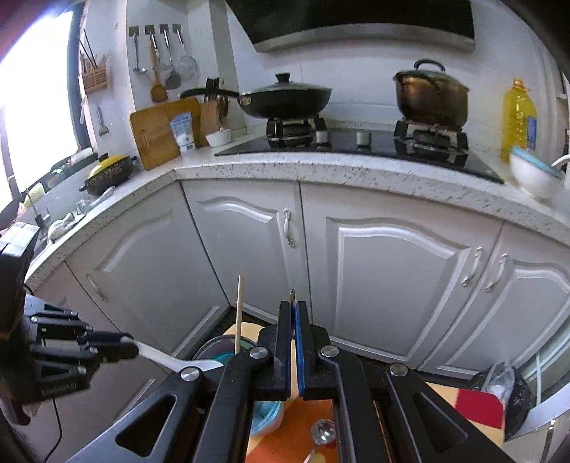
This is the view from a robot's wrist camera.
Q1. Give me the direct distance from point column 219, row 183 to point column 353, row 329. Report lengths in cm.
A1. Approximately 62cm.

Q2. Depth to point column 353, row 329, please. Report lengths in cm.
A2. Approximately 68cm.

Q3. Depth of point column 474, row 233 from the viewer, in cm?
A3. Approximately 31cm.

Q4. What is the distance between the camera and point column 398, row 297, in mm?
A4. Approximately 504mm.

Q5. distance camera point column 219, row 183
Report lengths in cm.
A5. Approximately 57cm.

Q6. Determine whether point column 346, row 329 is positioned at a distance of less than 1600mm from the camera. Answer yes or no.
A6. Yes.

